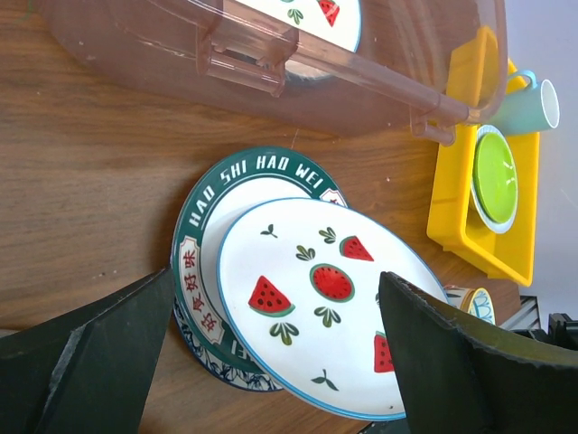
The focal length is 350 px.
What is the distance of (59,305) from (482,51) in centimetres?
43.7

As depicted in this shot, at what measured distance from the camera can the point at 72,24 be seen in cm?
21.9

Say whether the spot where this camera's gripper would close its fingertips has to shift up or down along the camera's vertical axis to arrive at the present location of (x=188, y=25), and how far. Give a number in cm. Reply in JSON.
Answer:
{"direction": "up", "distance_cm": 11.5}

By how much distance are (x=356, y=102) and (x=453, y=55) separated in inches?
7.64

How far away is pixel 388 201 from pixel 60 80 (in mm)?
374

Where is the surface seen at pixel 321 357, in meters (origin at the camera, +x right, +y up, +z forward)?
(0.019, -0.094, 0.240)

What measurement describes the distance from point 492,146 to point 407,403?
0.586 metres

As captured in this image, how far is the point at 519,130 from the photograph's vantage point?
2.019 feet

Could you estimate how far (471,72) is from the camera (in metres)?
0.355

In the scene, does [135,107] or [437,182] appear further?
[437,182]

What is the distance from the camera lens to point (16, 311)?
0.225m

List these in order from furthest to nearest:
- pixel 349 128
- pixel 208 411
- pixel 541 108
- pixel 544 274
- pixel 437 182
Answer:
pixel 544 274, pixel 541 108, pixel 437 182, pixel 349 128, pixel 208 411

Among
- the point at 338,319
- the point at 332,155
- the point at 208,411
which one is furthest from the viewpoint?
the point at 332,155

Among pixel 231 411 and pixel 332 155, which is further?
pixel 332 155

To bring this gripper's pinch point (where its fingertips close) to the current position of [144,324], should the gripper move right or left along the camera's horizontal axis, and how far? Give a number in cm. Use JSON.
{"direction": "left", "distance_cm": 4.2}

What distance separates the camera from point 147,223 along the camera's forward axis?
10.99 inches

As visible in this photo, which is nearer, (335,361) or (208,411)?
(335,361)

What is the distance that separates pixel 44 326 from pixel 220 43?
0.139 metres

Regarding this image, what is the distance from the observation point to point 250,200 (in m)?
0.314

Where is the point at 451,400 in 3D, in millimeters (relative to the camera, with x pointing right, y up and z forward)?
(36, -42, 81)

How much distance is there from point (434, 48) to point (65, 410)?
456 millimetres

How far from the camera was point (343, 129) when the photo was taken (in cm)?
37.4

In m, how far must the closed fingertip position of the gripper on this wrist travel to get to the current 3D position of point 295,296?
0.130

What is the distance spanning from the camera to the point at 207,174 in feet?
0.908

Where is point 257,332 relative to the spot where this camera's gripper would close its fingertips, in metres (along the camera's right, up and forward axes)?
(-0.017, -0.051, 0.088)

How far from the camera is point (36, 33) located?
0.243 metres

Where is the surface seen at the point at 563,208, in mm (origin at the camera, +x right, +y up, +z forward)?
(523, 22, 678)
